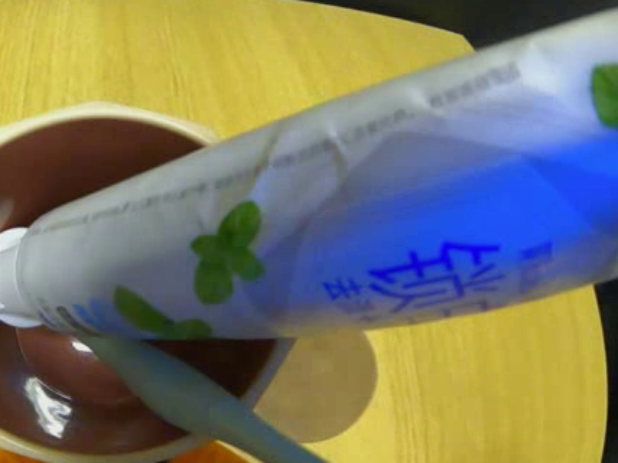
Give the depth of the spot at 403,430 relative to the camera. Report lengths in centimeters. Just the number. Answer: 34.4
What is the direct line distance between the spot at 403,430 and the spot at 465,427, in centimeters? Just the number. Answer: 7.4
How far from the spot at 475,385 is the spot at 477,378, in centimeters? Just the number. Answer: 0.7
